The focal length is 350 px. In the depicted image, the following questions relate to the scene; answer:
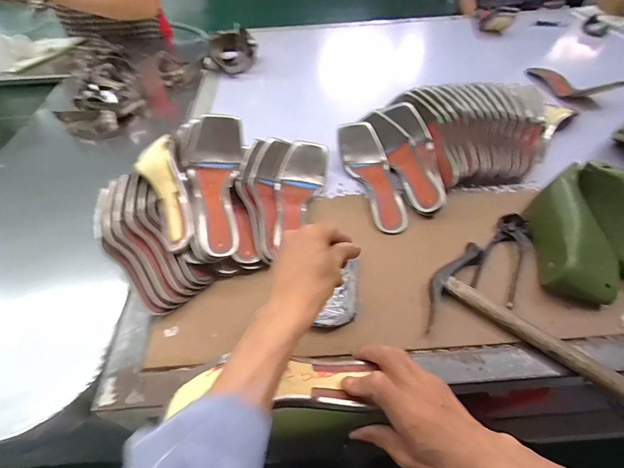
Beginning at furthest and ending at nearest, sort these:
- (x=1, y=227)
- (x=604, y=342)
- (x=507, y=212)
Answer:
1. (x=1, y=227)
2. (x=507, y=212)
3. (x=604, y=342)

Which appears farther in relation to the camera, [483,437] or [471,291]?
[471,291]

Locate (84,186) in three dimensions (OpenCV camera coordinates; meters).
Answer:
(-0.586, -0.122, 0.891)

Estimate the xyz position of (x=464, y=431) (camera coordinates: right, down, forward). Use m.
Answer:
(0.130, 0.168, 0.295)

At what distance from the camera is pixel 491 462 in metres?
0.280

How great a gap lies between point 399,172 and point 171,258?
404 millimetres

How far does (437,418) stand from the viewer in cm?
29.6

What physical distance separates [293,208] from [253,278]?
0.146 meters

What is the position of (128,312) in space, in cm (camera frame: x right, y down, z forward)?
(-24.9, 10.6, 47.2)

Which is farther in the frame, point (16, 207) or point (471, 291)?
point (16, 207)

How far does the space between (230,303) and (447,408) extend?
289 millimetres

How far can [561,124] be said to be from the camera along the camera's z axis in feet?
2.193

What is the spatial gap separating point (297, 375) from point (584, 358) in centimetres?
31.9

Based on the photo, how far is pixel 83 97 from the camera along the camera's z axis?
31.57 inches

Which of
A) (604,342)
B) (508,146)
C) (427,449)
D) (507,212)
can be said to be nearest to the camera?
(427,449)

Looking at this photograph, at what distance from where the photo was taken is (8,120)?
1086 mm

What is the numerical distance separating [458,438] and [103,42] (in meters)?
1.210

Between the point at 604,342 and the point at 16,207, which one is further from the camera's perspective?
the point at 16,207

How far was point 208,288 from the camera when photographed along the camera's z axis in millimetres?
490

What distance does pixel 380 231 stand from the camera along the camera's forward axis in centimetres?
55.0

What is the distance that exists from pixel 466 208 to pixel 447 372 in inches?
10.98

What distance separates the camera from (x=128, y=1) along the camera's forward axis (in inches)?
42.95

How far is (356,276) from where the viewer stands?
47.7 centimetres
